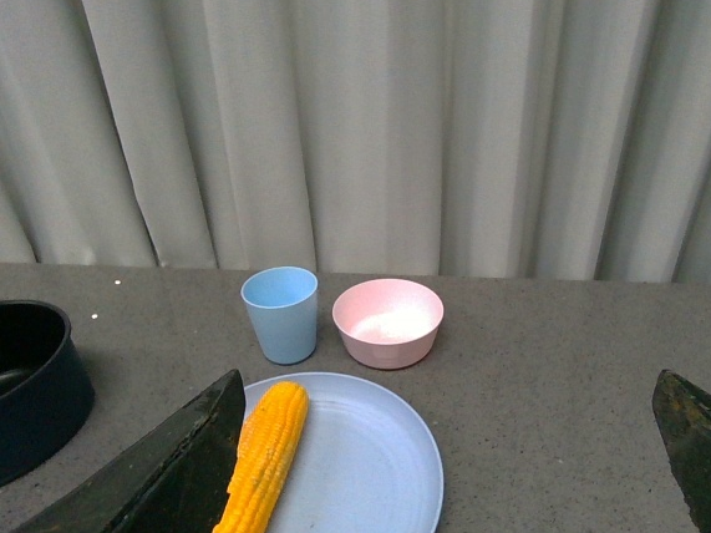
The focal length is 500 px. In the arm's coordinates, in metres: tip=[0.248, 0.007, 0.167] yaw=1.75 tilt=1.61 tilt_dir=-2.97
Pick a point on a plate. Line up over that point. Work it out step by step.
Plate: at (361, 501)
Where the gripper would land: below the picture
Offset right in the picture: about -0.045 m
Offset up in the picture: about 0.178 m
Picture right, in the arm's axes = (cos(yaw), sin(yaw)) = (cos(1.75), sin(1.75)) = (-0.178, 0.984)
Picture up, in the arm's axes = (-sin(yaw), cos(yaw)) = (-0.984, -0.178)
Move = offset right * picture right + offset up * picture up = -0.045 * (-0.178, 0.984) + 0.178 * (-0.984, -0.178) = (-0.167, -0.076) m
Target = tip + move = (0.248, 0.007) + (-0.167, -0.076) = (0.081, -0.069) m
Length of the move = sqrt((-0.167)^2 + (-0.076)^2) = 0.183 m
Lined up already (within 0.02 m)? 0.183 >= 0.02, so no
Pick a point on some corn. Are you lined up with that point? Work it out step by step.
Corn: at (272, 427)
Where the gripper would land: below the picture
Offset right in the picture: about -0.116 m
Offset up in the picture: about 0.212 m
Picture right, in the arm's axes = (cos(yaw), sin(yaw)) = (cos(1.75), sin(1.75)) = (-0.178, 0.984)
Picture up, in the arm's axes = (-sin(yaw), cos(yaw)) = (-0.984, -0.178)
Move = offset right * picture right + offset up * picture up = -0.116 * (-0.178, 0.984) + 0.212 * (-0.984, -0.178) = (-0.188, -0.152) m
Target = tip + move = (0.248, 0.007) + (-0.188, -0.152) = (0.060, -0.145) m
Length of the move = sqrt((-0.188)^2 + (-0.152)^2) = 0.242 m
Lined up (within 0.02 m)? 0.242 >= 0.02, so no
